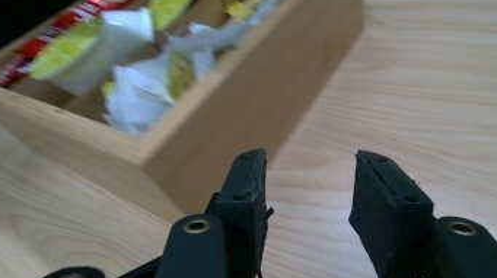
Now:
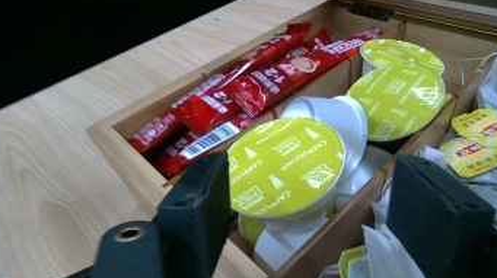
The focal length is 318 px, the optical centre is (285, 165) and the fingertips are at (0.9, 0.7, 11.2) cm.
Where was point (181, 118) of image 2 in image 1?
[24, 53]
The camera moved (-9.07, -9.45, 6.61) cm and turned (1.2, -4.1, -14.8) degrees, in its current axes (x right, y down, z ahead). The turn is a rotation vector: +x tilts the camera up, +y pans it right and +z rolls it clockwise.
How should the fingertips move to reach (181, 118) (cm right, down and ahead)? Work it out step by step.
In image 1: (24, 53)
Lens distortion: small
Corrected for the turn = (24, 53) rotated by (-1.2, 4.1, 14.8) degrees = (95, 9)
Shift in y = 9 - 118 = -109 px
Pixels from centre = 9 - 165 = -156 px
Depth = (focal length · move down - pixels from centre · move ahead) / shift = (318 · (-9.45) - (-156) · 6.61) / (-109) = (-3005.1 - (-1031.16)) / (-109) = -1973.94 / (-109) = 18.1 cm
Right of the camera = (x - centre x) · depth / focal length = (181 - 285) · 18.1 / 318 = -5.9 cm
Down from the camera = (y - centre y) · depth / focal length = (118 - 165) · 18.1 / 318 = -2.7 cm
Offset = (right, down, depth) - fingertips = (-5.9, -2.7, 18.1) - (0.9, 0.7, 11.2) = (-6.8, -3.4, 6.9) cm
If I closed now, would that point be between the fingertips? no
